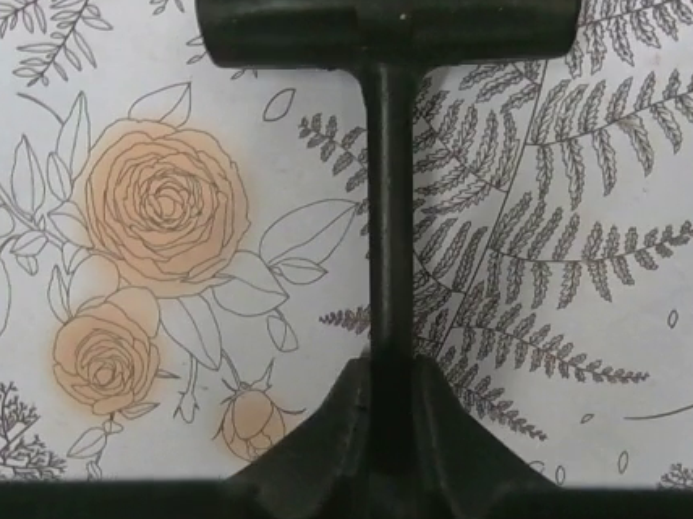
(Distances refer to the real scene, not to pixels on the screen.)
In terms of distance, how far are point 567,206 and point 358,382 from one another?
0.062 meters

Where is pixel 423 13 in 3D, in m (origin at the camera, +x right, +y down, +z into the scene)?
(0.015, -0.046, 0.121)

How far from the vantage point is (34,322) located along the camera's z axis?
16.0cm

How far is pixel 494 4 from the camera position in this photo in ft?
0.391

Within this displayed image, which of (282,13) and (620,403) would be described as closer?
(282,13)

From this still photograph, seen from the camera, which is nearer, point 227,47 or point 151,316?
point 227,47

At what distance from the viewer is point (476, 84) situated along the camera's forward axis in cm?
14.0

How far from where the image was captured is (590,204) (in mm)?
140

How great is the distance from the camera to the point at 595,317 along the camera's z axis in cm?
14.4

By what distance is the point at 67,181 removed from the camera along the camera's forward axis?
15.4 centimetres

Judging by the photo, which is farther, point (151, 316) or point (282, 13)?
point (151, 316)

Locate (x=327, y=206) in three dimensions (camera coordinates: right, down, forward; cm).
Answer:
(-0.4, -1.2, 14.8)

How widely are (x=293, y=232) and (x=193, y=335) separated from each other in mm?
35

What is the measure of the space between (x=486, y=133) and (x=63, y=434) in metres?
0.127

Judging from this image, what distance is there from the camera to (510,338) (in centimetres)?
14.7

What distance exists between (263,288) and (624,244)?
0.276ft

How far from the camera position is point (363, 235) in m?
0.147

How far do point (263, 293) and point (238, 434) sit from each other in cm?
3.6

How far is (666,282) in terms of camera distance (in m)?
0.141

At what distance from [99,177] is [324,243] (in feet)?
0.178

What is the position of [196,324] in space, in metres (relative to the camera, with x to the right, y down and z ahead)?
(-0.036, 0.016, 0.155)
